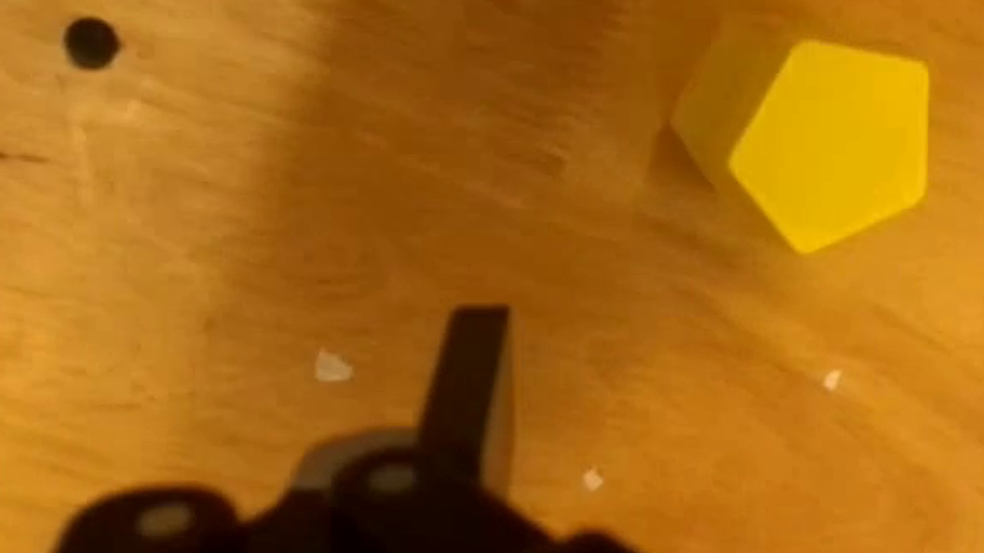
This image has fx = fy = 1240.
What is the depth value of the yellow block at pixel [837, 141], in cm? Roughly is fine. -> 22
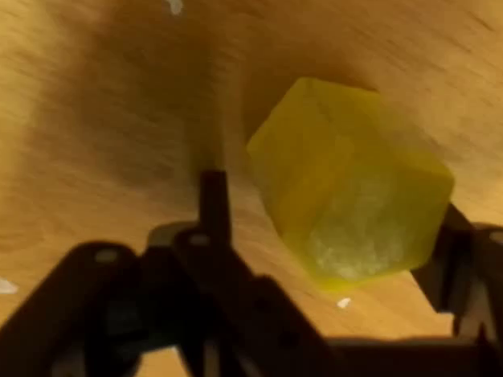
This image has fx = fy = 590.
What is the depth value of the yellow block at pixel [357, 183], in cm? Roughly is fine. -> 12
